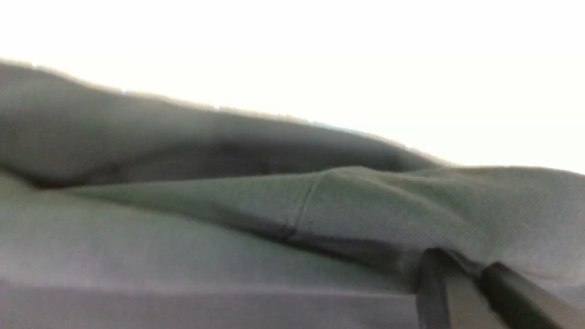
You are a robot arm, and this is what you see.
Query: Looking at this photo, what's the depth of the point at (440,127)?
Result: The camera is 19.3 centimetres from the point at (440,127).
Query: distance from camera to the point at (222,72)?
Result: The camera is 20.1 centimetres from the point at (222,72).
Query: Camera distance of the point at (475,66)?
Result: The depth is 18.8 centimetres.
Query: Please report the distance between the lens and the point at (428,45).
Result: I'd estimate 19.0 centimetres.
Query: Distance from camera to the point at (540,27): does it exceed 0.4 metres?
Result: no
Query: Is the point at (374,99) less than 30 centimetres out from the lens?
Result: yes
